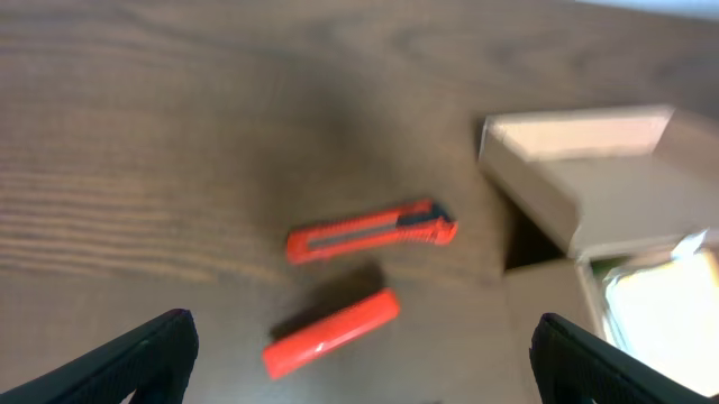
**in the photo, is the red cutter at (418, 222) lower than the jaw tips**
no

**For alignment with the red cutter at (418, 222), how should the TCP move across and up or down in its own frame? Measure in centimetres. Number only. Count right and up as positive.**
[4.9, -8.2]

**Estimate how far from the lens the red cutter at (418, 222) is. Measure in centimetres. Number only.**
31.6

